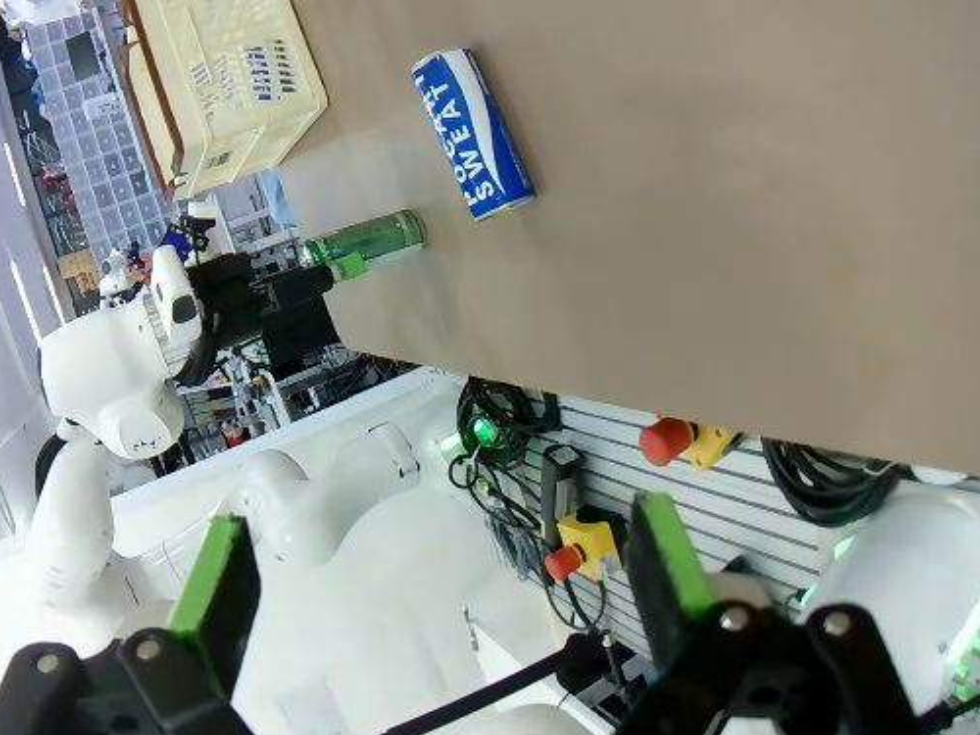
length of the blue Pocari can at column 451, row 85 = 127 millimeters
the blue Pocari can at column 451, row 85 width, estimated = 51 millimeters
